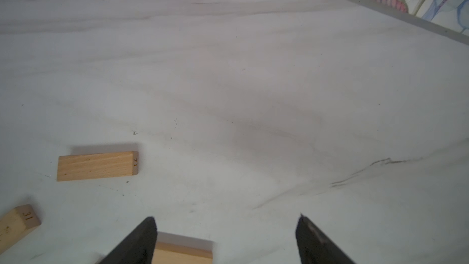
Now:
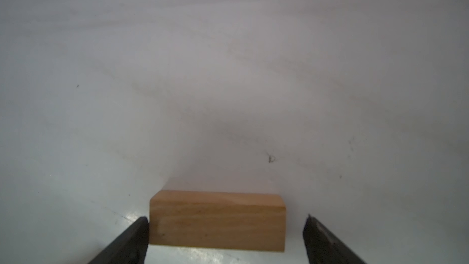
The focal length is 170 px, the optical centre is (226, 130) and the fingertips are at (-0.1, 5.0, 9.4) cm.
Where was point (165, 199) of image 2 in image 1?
[68, 155]
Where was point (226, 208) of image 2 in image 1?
[99, 155]
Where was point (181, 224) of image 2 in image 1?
[76, 167]
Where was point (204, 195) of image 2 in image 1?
[91, 156]
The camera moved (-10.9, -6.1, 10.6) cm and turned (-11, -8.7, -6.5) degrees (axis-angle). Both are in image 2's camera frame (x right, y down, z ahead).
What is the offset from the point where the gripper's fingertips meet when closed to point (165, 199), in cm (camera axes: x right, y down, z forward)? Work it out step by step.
Same point in image 1: (68, 155)
Lens distortion: small
Corrected for the turn = (68, 155) rotated by (11, 8.7, 6.5) degrees = (111, 107)
Disparity in y = 107 − 199 = -92 px
Pixels from centre = 107 − 130 = -23 px
Depth = (focal length × move down − pixels from centre × move ahead) / disparity = (170 × (-6.1) − (-23) × 10.6) / (-92) = (-1037 − (-243.8)) / (-92) = -793.2 / (-92) = 8.6 cm
Right of the camera ≈ -3.1 cm
Down from the camera ≈ 3.3 cm
From the fingertips = (right, down, depth) − fingertips = (-3.1, 3.3, 8.6) − (-0.1, 5.0, 9.4) = (-3.0, -1.7, -0.8) cm
Between the fingers? no
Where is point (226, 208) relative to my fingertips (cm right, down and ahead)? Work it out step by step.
Same point in image 1: (99, 155)
Lens distortion: small
Corrected for the turn = (99, 155) rotated by (11, 8.7, 6.5) degrees = (136, 110)
Disparity in y = 110 − 208 = -98 px
Pixels from centre = 110 − 130 = -20 px
Depth = (focal length × move down − pixels from centre × move ahead) / disparity = (170 × (-6.1) − (-20) × 10.6) / (-98) = (-1037 − (-212)) / (-98) = -825 / (-98) = 8.4 cm
Right of the camera ≈ 0.0 cm
Down from the camera ≈ 3.6 cm
From the fingertips = (right, down, depth) − fingertips = (0.0, 3.6, 8.4) − (-0.1, 5.0, 9.4) = (0.1, -1.4, -1.0) cm
Between the fingers? maybe
